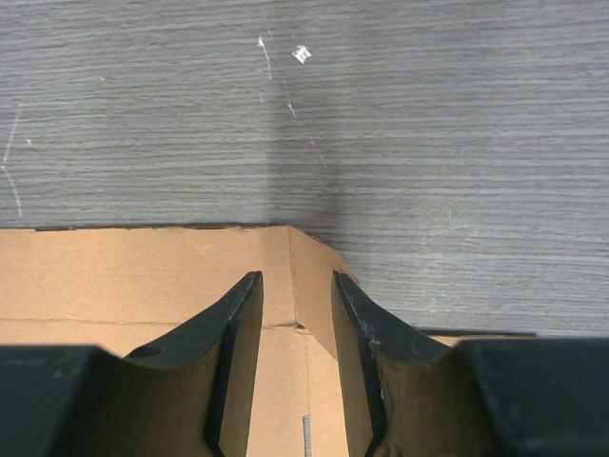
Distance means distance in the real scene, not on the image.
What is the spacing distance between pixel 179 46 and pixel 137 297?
0.138 metres

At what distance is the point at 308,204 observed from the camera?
0.615 feet

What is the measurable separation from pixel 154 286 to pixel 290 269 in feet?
0.263

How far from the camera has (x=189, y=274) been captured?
20.8 cm

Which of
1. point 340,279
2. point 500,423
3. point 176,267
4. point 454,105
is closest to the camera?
point 500,423

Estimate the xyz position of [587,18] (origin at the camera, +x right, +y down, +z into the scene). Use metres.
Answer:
(0.116, -0.086, 0.150)

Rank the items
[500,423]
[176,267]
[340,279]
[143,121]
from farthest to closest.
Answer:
[176,267], [143,121], [340,279], [500,423]

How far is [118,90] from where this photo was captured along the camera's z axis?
183 mm

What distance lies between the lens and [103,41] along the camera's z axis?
0.582 feet

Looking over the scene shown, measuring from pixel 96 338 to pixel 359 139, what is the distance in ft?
0.645

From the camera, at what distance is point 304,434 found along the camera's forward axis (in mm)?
230

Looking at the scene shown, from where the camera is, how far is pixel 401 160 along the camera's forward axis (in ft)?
0.575

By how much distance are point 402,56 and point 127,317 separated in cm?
20.4

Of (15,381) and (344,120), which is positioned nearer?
(15,381)

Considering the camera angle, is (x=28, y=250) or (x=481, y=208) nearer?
(x=481, y=208)

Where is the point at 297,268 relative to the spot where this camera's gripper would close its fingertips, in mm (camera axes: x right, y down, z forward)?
(1, 1, 49)

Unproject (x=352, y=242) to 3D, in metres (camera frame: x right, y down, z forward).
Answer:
(0.027, 0.005, 0.190)

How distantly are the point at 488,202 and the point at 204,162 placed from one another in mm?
139

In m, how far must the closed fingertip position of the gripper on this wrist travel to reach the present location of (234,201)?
0.063

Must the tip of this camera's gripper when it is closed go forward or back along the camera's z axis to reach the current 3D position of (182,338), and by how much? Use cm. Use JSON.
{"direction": "back", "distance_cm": 6.6}

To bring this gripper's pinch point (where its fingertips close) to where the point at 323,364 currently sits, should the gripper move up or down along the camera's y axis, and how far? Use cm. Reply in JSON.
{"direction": "down", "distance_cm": 5.7}

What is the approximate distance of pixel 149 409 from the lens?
48mm

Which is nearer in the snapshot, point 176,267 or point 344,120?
point 344,120

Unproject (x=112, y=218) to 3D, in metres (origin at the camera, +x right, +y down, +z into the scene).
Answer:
(-0.103, -0.008, 0.205)

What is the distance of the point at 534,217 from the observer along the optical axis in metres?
0.174

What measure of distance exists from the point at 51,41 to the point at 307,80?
0.419 ft

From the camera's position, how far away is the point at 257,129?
180mm
